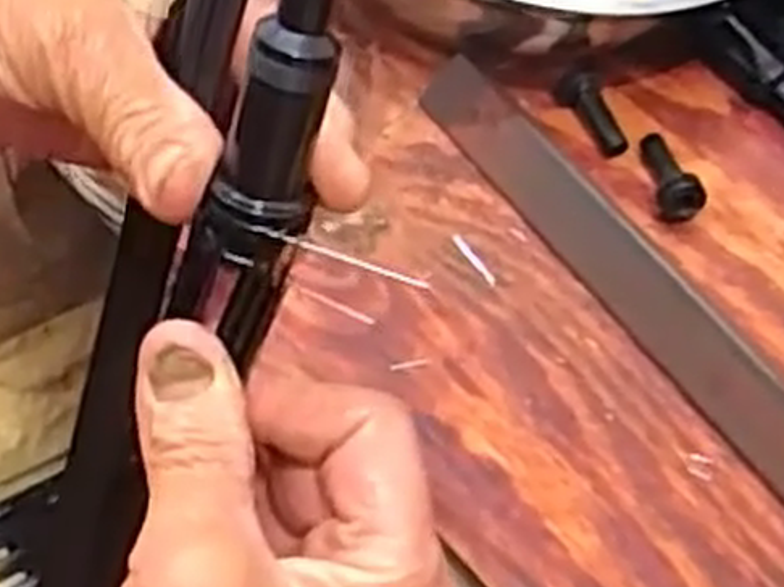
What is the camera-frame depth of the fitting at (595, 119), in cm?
50.7
